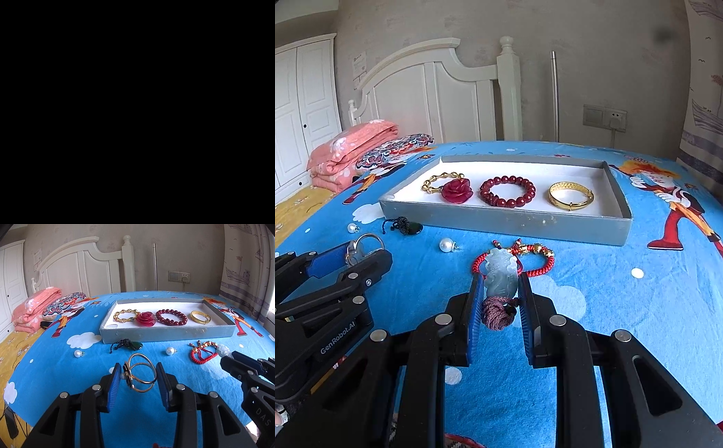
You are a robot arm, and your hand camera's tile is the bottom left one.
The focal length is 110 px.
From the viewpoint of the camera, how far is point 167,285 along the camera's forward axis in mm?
825

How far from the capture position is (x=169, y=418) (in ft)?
0.317

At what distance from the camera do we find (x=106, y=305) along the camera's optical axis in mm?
405

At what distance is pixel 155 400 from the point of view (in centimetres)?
11.8

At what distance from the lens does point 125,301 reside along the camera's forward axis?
0.338 metres

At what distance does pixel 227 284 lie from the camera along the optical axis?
0.472m

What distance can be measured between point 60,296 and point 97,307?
955mm

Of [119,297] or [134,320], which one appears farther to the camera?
[119,297]

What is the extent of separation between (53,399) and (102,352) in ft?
0.397

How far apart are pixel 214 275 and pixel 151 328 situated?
2.971 ft

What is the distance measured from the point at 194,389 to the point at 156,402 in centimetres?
5.4

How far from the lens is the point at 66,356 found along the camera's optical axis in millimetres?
190

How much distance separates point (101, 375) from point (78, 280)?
1.076 m

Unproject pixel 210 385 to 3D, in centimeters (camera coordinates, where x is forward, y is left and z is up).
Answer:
(12.2, -10.2, -6.7)

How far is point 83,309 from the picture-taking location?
0.390m

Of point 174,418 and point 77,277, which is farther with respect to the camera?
point 77,277

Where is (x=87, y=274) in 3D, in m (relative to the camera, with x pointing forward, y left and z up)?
(0.850, 0.462, 0.558)

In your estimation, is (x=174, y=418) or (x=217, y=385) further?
(x=217, y=385)

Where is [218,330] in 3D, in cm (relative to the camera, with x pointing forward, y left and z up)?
(19.2, -16.7, 1.3)

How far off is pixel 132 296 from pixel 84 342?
1.079 feet

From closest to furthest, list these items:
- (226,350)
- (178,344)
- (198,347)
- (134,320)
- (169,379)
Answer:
1. (169,379)
2. (226,350)
3. (198,347)
4. (178,344)
5. (134,320)

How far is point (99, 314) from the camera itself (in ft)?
1.109

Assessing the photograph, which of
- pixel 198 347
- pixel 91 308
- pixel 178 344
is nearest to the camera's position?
pixel 198 347
